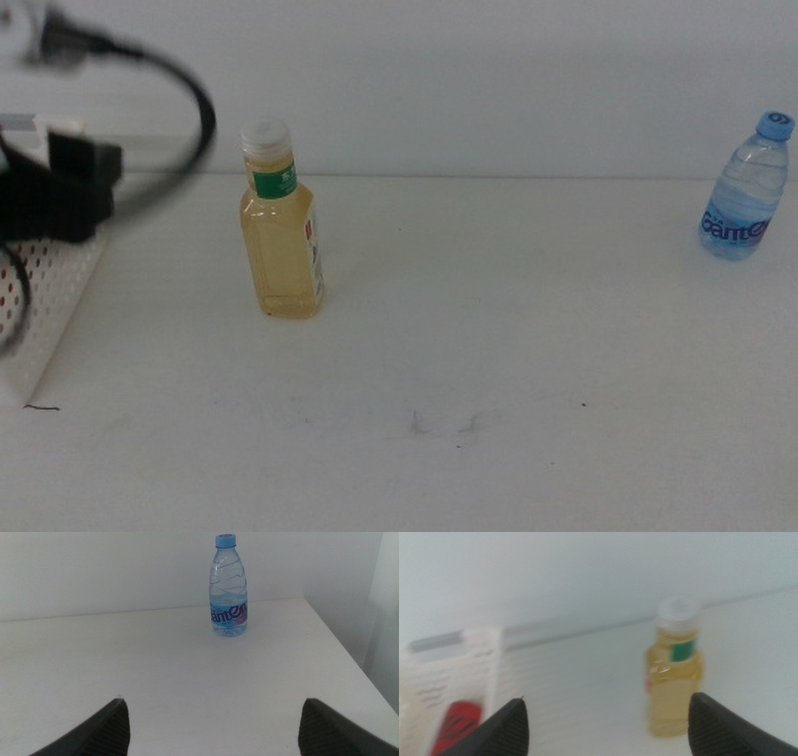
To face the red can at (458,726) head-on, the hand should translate 19.6 centimeters to the left and 17.4 centimeters down.
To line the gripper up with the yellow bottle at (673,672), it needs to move 7.7 centimeters to the right.
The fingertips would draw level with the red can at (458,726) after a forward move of 22.5 centimeters.
